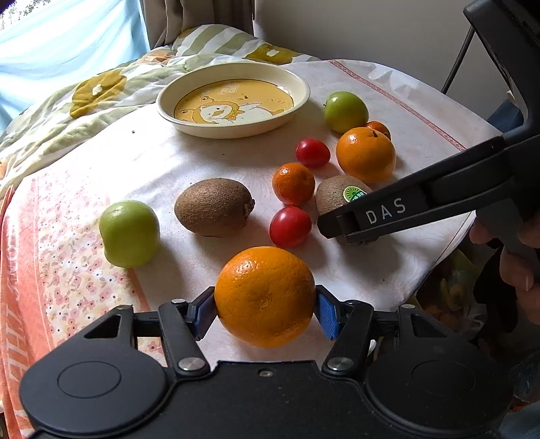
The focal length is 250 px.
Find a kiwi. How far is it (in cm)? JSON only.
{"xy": [216, 208], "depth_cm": 17.7}
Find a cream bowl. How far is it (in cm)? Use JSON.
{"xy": [287, 81], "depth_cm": 31.8}
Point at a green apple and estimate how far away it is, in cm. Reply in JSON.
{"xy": [128, 224], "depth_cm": 16.5}
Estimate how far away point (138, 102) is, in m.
0.652
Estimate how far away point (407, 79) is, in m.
0.336
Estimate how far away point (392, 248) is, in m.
0.201
